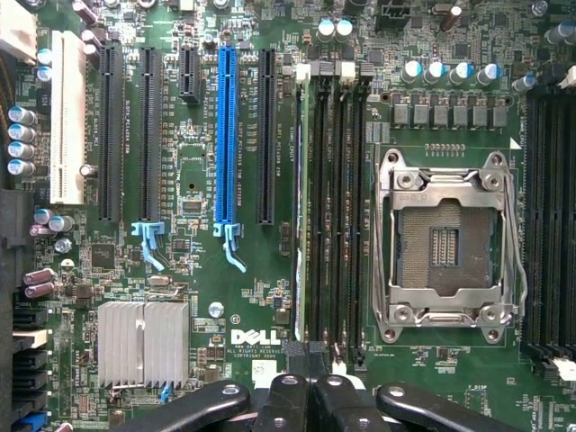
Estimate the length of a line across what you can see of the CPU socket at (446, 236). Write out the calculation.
Real span ≈ 8.3 cm
Edges: (446, 168), (446, 326)
Span in the image = 326 − 168 = 158 px
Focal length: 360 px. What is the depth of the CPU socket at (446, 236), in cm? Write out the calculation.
Depth = focal length × real span / span in the image = 360 × 8.3 / 158 = 18.9 cm
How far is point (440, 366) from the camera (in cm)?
19.0
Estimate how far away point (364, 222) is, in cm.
18.7
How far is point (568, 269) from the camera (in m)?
0.19
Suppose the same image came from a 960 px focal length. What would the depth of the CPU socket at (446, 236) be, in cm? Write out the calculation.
Depth = focal length × real span / span in the image = 960 × 8.3 / 158 = 50.4 cm
